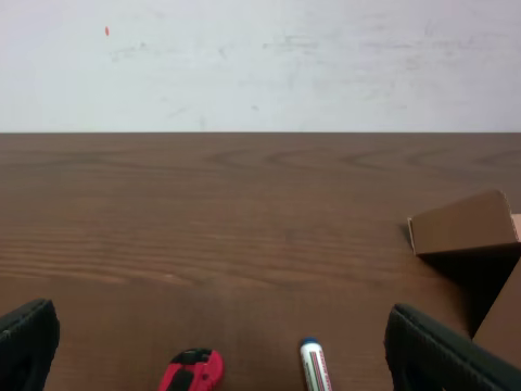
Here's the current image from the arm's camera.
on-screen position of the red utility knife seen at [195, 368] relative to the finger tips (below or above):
below
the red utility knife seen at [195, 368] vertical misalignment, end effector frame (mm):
143 down
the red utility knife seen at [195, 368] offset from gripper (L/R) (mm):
16 to the left
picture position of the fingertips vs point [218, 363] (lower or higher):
higher
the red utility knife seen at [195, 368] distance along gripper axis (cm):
10
